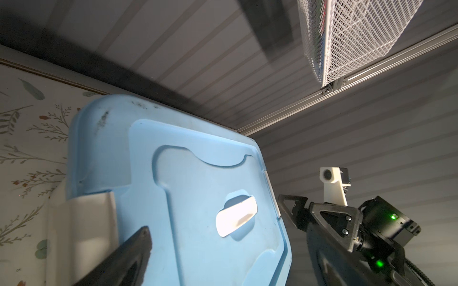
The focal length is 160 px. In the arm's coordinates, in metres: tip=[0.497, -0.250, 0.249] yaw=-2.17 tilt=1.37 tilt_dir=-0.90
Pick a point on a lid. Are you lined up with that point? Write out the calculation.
Lid: pixel (182, 171)
Spot straight below the gripper: (164, 250)
Offset right in the picture ~ -0.002 m
Offset up in the picture ~ 0.062 m
Picture right, in the arm's axes = (cos(yaw), sin(yaw)) = (cos(-2.17), sin(-2.17)) = (-0.564, -0.826)
Picture up, in the arm's axes = (-sin(yaw), cos(yaw)) = (0.826, -0.564)
Move = offset right * picture right + offset up * picture up = -0.002 * (-0.564, -0.826) + 0.062 * (0.826, -0.564) = (0.052, -0.033) m
New position = tip + move = (0.497, -0.250) + (0.052, -0.033) = (0.549, -0.283) m
Distance to move = sqrt(0.052**2 + (-0.033)**2) = 0.062 m
Lined up (within 0.02 m)? 0.062 >= 0.02, so no
